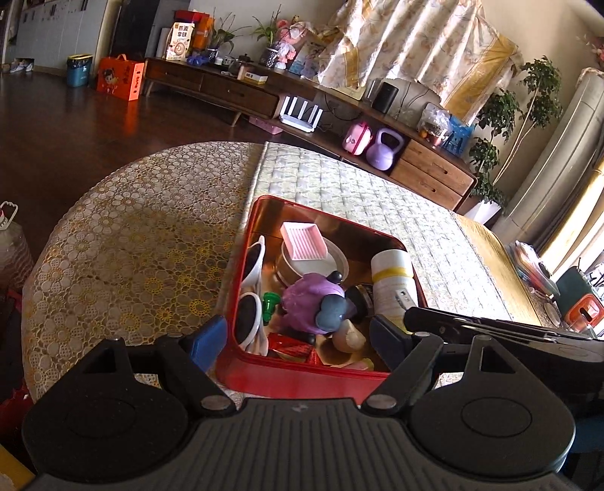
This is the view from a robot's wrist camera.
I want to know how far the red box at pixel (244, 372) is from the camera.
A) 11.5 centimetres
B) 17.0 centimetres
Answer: B)
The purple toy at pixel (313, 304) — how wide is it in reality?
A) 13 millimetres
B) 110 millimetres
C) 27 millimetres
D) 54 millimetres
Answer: D)
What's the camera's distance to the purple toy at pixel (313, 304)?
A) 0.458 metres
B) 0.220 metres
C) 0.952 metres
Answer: B)
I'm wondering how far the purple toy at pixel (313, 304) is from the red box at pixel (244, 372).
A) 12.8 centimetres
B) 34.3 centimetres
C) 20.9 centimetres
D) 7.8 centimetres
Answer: D)
